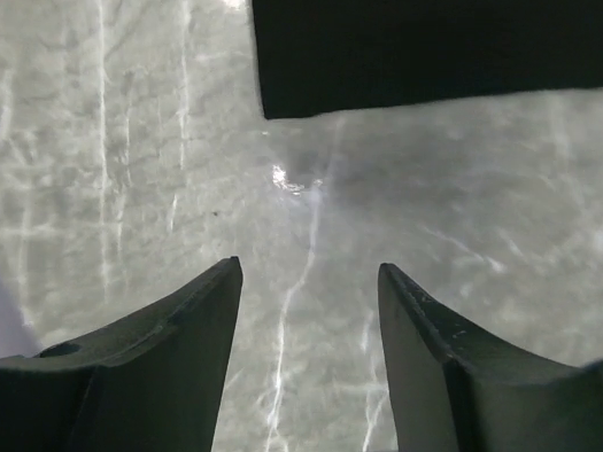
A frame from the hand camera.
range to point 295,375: 255 mm
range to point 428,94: 183 mm
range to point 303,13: 177 mm
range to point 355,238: 215 mm
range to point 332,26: 177 mm
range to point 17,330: 268 mm
